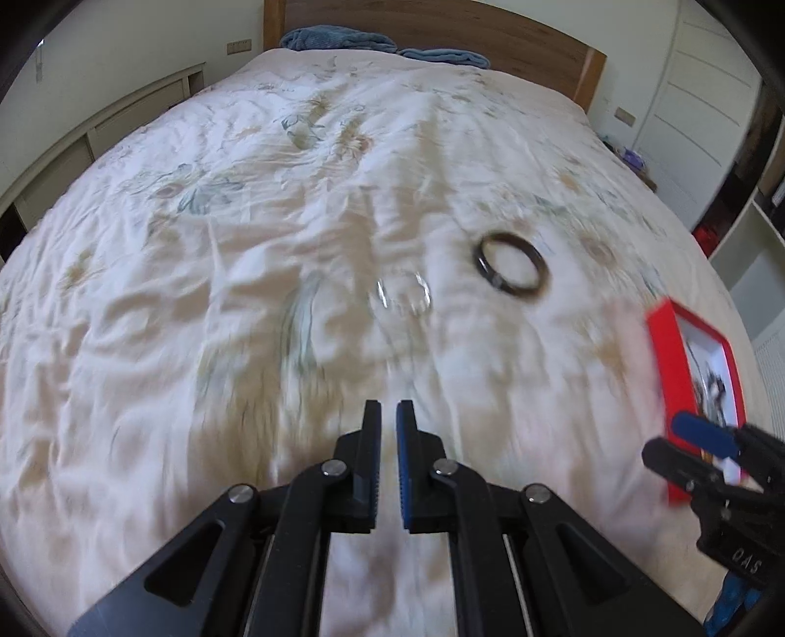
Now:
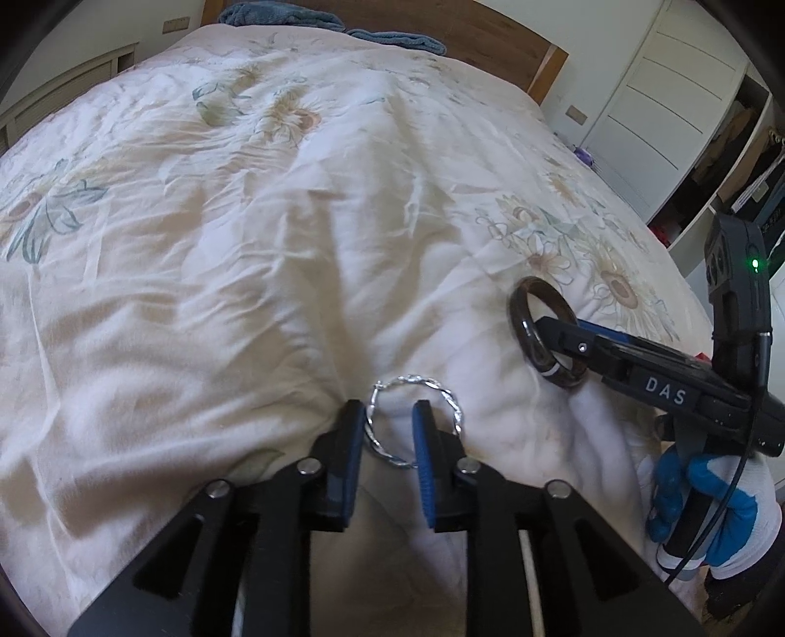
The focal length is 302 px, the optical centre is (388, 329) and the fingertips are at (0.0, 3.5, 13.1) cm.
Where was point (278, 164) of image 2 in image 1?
[345, 174]
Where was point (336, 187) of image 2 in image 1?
[374, 184]
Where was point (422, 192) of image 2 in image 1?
[428, 186]
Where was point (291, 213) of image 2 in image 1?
[350, 196]
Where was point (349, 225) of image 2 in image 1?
[380, 201]
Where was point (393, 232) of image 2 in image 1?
[405, 204]
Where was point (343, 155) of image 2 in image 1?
[380, 167]
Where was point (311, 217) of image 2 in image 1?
[360, 197]
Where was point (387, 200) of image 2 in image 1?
[403, 190]
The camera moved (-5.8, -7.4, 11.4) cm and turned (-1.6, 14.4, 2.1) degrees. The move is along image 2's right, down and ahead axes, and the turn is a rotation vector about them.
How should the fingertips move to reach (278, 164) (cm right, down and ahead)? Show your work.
Same point in image 1: (345, 174)
Lens distortion: too large to triangulate
Depth by eye ≈ 16.3 cm
Right of the camera ≈ -7.1 cm
Down from the camera ≈ -10.6 cm
Offset = (right, down, depth) - fingertips = (-7.1, -10.6, 16.3) - (0.0, 3.5, 13.1) = (-7.1, -14.1, 3.2) cm
Would closing now pinch that exact spot? no
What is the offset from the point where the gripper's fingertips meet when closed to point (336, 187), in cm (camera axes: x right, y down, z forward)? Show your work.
Same point in image 1: (374, 184)
Lens distortion: small
With the camera's turn undone = (374, 184) rotated by (1.6, -14.4, -2.1) degrees = (289, 168)
Disparity in x = 289 - 336 = -47 px
Pixels from centre = 289 - 388 = -99 px
Depth = (focal length · move right - pixels from centre · move ahead) / disparity = (302 · (-5.8) - (-99) · 11.4) / (-47) = (-1751.6 - (-1128.6)) / (-47) = -623 / (-47) = 13.3 cm
Right of the camera ≈ -2.5 cm
Down from the camera ≈ -6.9 cm
Offset = (right, down, depth) - fingertips = (-2.5, -6.9, 13.3) - (0.0, 3.5, 13.1) = (-2.5, -10.4, 0.2) cm
Would closing now pinch that exact spot? no
